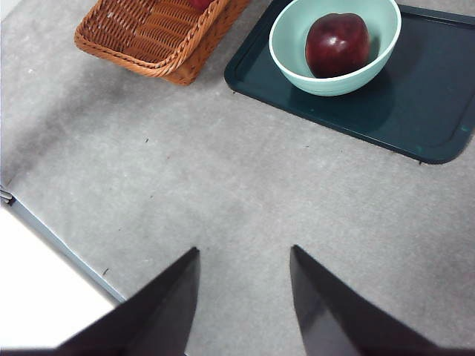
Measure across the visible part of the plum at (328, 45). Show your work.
Actual size ≈ 6.0 cm
Edge pixels: (306, 45), (369, 45)
Size in pixels = 369 − 306 = 63 px
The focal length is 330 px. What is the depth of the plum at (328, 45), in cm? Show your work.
Distance = focal length × actual size ÷ size in pixels = 330 × 6.0 ÷ 63 = 31.4 cm
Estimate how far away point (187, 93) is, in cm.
42.9
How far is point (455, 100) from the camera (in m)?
0.313
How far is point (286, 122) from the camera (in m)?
0.365
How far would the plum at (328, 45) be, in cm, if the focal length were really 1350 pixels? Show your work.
Distance = focal length × actual size ÷ size in pixels = 1350 × 6.0 ÷ 63 = 128.6 cm
